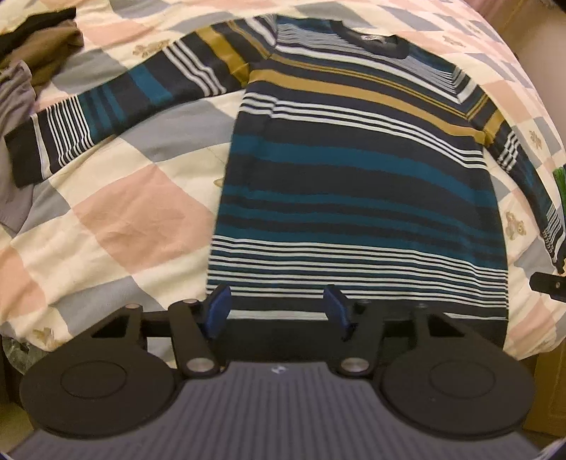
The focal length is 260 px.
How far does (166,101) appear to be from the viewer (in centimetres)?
33.0

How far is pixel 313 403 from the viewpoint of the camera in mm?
49

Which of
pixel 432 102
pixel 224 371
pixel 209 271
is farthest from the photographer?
pixel 432 102

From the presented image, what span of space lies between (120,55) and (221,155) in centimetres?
34.1

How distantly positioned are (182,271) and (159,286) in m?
0.03

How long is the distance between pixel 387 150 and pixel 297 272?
0.695 feet

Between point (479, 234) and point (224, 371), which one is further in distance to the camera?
point (479, 234)

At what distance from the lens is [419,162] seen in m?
0.34

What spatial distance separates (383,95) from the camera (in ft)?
1.25

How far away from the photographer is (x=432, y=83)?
0.42 metres

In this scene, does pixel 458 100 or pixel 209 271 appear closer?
pixel 209 271

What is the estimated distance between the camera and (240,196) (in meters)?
0.30

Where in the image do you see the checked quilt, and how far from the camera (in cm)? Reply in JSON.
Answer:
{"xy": [134, 212], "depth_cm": 28.4}

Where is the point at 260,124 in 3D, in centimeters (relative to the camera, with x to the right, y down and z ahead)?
(-2.6, -13.8, 33.1)

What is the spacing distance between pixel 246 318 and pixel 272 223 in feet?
0.36

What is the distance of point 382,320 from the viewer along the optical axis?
84 mm

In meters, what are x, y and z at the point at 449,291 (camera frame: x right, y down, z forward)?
(0.228, 0.084, 0.300)

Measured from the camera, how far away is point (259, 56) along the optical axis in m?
0.37
